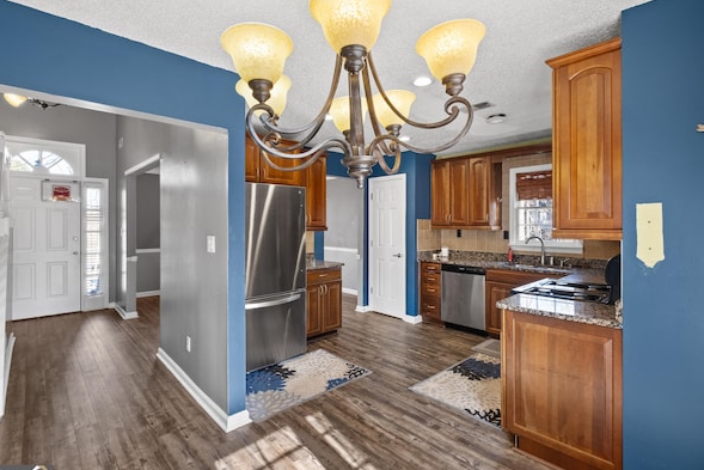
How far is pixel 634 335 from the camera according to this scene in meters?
1.70

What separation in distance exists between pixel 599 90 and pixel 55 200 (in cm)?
697

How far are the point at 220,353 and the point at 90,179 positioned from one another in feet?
16.4

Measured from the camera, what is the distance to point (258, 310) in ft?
11.1

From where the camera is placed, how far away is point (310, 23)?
1786mm

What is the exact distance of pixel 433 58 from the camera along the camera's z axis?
1206 millimetres

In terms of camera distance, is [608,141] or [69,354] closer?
[608,141]

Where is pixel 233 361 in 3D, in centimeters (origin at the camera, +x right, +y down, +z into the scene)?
(-82, 89, 247)

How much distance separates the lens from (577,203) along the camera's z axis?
1.93 meters

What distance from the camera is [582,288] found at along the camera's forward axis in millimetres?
2646

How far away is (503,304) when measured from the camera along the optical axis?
2.16 meters

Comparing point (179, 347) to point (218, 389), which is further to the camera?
point (179, 347)

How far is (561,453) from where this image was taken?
1984 millimetres

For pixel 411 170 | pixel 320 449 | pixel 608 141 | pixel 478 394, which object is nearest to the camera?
pixel 608 141

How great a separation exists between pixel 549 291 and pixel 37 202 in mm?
6873

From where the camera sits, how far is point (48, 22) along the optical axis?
5.64 ft

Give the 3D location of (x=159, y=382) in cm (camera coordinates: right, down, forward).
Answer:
(-170, 130, 315)

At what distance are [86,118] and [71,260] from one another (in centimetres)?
232

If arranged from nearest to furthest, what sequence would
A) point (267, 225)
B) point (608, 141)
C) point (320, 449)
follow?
point (608, 141)
point (320, 449)
point (267, 225)

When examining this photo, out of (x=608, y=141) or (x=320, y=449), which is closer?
(x=608, y=141)

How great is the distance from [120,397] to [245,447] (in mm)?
1368

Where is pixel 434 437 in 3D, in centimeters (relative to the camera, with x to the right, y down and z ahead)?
(54, 133, 229)

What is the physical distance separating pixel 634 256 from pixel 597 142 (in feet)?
2.06
